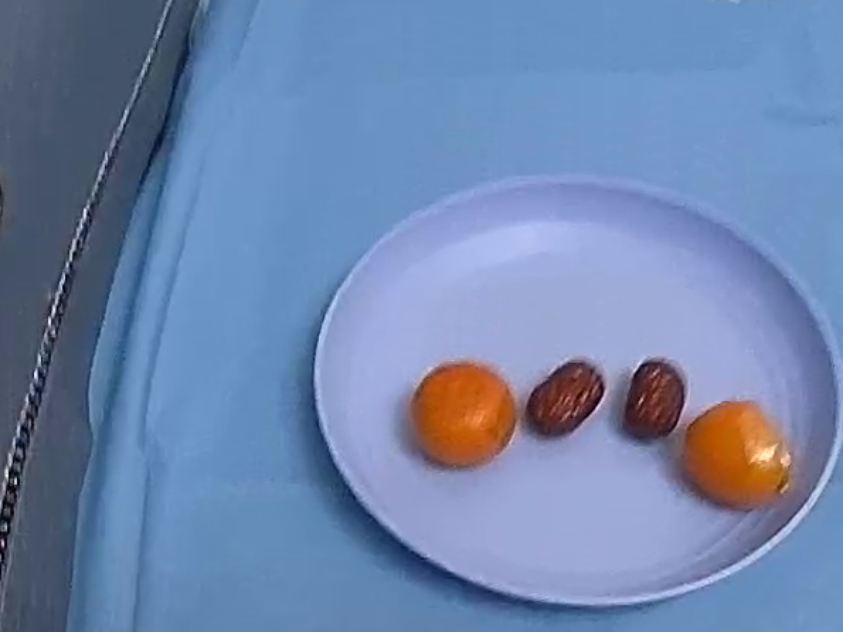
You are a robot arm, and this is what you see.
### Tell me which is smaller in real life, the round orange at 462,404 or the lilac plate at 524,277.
The round orange.

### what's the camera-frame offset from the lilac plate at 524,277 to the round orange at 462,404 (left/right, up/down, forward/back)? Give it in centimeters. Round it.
Left 2 centimetres, down 5 centimetres, back 7 centimetres.

